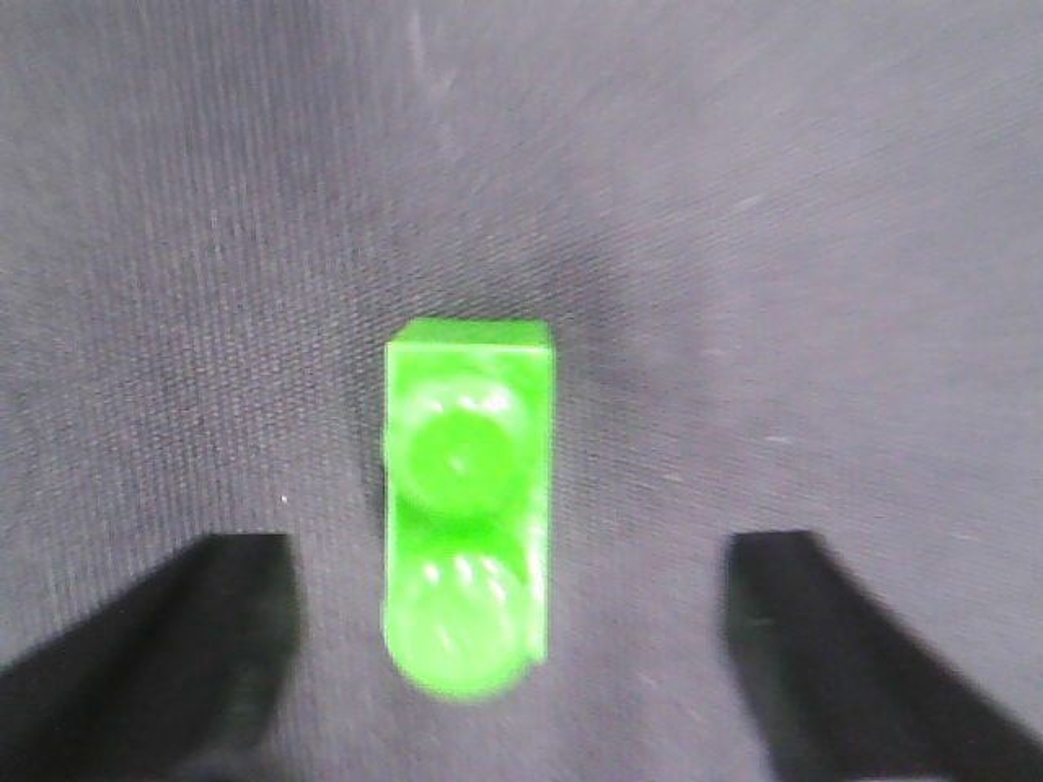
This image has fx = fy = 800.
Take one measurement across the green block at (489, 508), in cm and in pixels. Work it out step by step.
True size ~ 3.1 cm
Edges: (386, 507), (548, 510)
Size in the image = sqrt((548 - 386)**2 + (510 - 507)**2) = 162 px
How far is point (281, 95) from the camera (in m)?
0.17
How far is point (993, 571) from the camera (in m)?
0.19
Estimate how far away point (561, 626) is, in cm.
19.7
